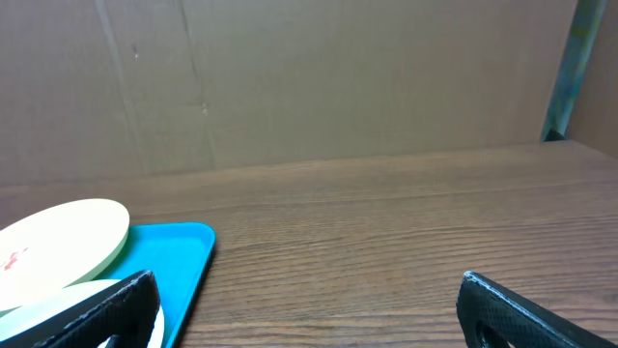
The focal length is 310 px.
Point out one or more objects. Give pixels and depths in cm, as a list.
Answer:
- tray (169, 261): 38.5 cm

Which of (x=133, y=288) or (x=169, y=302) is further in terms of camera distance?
(x=169, y=302)

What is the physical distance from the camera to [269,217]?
1.500 feet

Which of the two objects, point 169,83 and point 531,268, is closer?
point 531,268

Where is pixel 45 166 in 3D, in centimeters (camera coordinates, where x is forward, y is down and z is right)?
(63.7, -1.2, -53.5)

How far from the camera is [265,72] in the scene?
0.562m

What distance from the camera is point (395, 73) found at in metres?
0.565

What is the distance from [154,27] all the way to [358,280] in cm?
51.6

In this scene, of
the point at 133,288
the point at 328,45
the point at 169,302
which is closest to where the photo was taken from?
the point at 133,288

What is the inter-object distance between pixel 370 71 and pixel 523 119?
32.0 cm

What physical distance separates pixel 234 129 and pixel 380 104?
284mm

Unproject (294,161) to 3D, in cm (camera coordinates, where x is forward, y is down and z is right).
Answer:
(63.4, -2.2, -2.5)

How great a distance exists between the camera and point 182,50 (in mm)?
544

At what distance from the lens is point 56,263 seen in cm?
38.9

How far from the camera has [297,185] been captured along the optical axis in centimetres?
54.5

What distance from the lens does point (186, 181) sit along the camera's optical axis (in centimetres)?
59.3

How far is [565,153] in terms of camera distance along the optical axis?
0.570 metres

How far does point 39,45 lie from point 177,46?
0.783 feet
